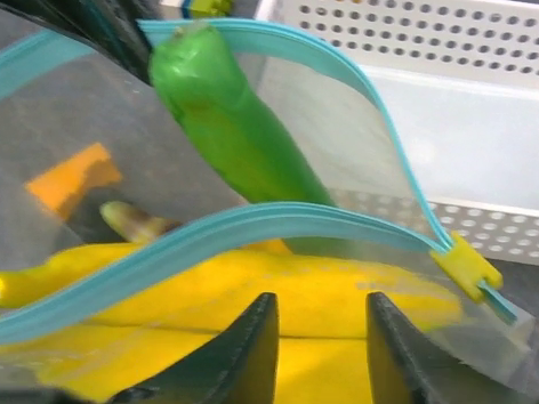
Query: Suppose the image is cut in two down the middle and only the right piece is saved. Is the part of the bag at (46, 136) in the saved piece?
Result: no
Query: If the white basket at (499, 73) were pushed directly away from the centre of the photo, which way would it move in the image, left or right?
Result: right
